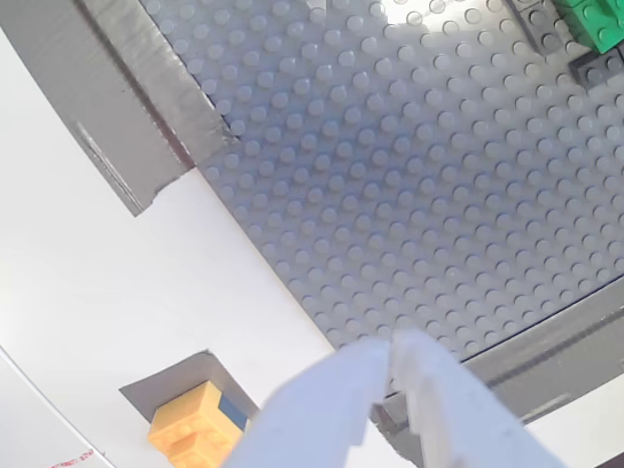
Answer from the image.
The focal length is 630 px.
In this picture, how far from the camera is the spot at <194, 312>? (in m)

0.230 m

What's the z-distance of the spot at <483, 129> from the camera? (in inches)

7.5 in

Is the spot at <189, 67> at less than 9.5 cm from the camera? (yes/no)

No

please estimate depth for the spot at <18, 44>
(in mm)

189 mm

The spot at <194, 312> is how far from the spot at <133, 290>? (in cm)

2.5 cm

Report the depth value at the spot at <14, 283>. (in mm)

232 mm

